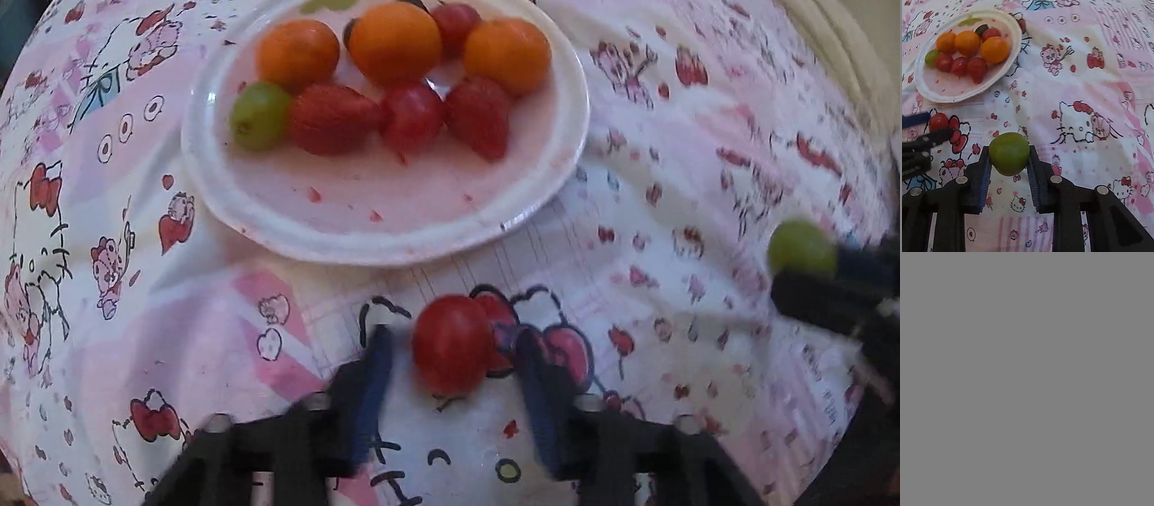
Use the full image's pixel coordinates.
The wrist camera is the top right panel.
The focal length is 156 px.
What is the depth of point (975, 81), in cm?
22.2
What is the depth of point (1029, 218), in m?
0.139
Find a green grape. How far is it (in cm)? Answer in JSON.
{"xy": [1009, 154], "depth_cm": 10.3}
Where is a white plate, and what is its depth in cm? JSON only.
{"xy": [965, 95], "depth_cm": 20.3}
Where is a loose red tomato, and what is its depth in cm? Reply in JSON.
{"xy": [939, 122], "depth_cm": 20.0}
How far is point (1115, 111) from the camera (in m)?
0.153
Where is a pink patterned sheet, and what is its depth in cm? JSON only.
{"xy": [1103, 69], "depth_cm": 17.2}
